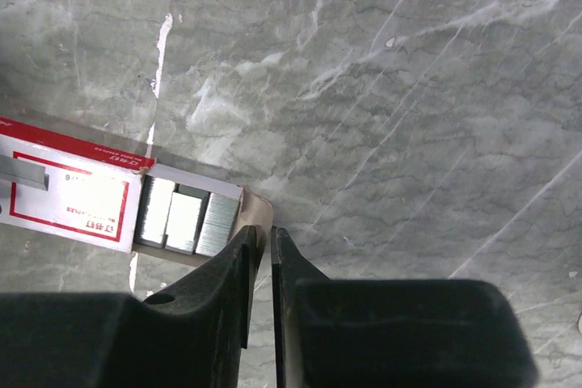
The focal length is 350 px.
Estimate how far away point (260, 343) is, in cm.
18.2
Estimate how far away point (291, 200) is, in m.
0.156
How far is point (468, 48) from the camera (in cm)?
13.6
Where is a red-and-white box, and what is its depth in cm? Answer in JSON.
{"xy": [62, 181], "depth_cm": 13.2}
